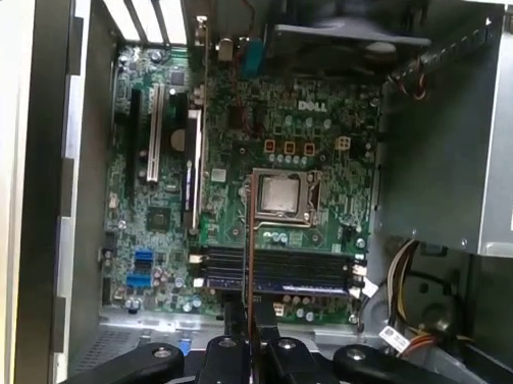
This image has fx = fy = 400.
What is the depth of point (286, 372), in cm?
10.1
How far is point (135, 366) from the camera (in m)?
0.104
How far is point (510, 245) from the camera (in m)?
0.236
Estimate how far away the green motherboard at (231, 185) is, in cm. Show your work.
Physical size ~ 24.7 cm
Endpoints: (107, 177), (372, 194)
Size in the image = sqrt((372 - 107)**2 + (194 - 177)**2) = 266 px
Depth = focal length * physical size / size in the image = 400 * 24.7 / 266 = 37.1 cm
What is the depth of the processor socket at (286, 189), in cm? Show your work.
Physical size ~ 4.9 cm
Endpoints: (285, 223), (287, 170)
Size in the image = sqrt((287 - 285)**2 + (223 - 170)**2) = 53 px
Depth = focal length * physical size / size in the image = 400 * 4.9 / 53 = 37.0 cm
